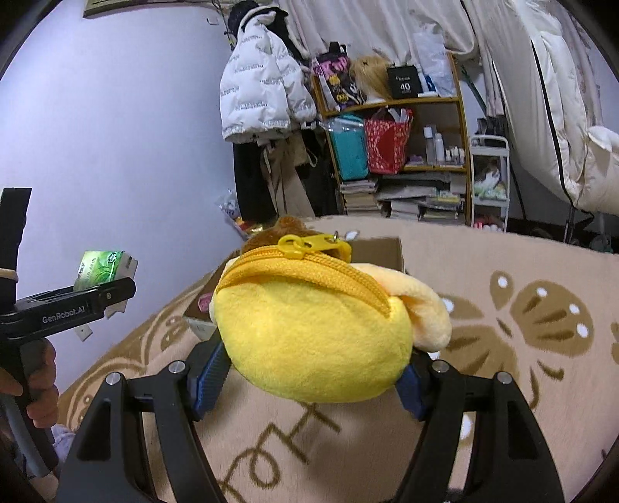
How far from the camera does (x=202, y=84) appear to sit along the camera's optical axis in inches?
42.00

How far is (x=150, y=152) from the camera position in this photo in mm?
954

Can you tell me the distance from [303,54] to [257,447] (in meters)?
1.58

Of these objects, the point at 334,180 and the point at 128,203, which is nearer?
the point at 128,203

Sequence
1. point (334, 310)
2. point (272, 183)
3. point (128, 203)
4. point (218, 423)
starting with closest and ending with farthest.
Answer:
point (334, 310) < point (218, 423) < point (128, 203) < point (272, 183)

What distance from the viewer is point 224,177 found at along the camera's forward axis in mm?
1317

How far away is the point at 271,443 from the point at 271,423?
0.03 metres

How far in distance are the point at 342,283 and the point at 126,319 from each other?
135.9cm

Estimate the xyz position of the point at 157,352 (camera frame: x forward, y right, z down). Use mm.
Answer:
(370, -294, 186)

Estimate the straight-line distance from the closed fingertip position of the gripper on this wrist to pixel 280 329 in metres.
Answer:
0.06

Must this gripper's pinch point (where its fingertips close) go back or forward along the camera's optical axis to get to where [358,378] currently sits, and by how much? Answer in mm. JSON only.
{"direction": "back", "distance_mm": 55}

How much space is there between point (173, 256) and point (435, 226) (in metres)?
1.23

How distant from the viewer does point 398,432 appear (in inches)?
7.18

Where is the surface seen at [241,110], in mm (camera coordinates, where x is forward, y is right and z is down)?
(838, -282, -612)

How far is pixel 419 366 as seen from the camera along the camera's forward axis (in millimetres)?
74

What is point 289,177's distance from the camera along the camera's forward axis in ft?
4.05

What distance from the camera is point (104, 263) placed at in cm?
16.2

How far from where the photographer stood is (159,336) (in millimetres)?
404

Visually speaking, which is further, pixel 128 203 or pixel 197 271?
pixel 197 271

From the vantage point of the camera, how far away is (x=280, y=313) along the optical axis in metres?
0.07

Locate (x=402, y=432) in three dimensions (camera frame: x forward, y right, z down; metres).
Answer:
(0.181, 0.096, 0.180)

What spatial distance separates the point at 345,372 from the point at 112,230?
1.27 metres

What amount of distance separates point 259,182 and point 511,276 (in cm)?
116.3

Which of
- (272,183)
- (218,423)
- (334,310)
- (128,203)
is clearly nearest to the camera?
(334,310)

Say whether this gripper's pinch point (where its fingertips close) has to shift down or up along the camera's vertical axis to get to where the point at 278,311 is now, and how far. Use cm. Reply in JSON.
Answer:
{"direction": "up", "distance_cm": 1.9}

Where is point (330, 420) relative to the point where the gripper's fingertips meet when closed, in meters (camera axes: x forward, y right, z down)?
(0.086, 0.023, 0.142)
